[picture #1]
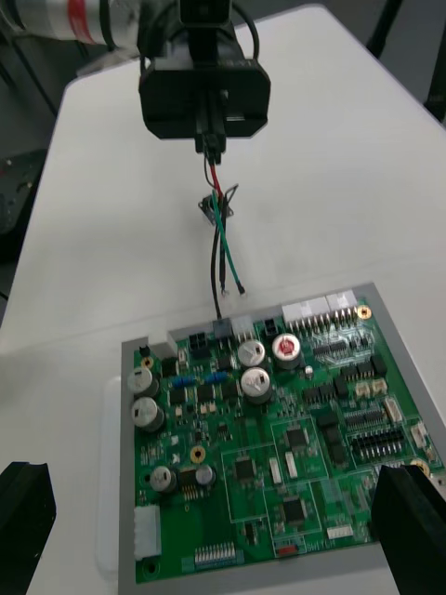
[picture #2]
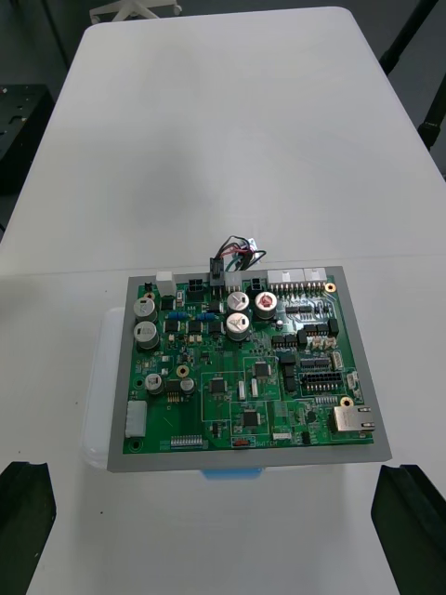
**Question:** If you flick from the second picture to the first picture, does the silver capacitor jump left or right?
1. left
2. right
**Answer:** 2.

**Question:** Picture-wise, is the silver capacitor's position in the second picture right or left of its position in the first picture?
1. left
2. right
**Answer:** 1.

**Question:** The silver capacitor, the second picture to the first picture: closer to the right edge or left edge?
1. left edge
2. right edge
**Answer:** 2.

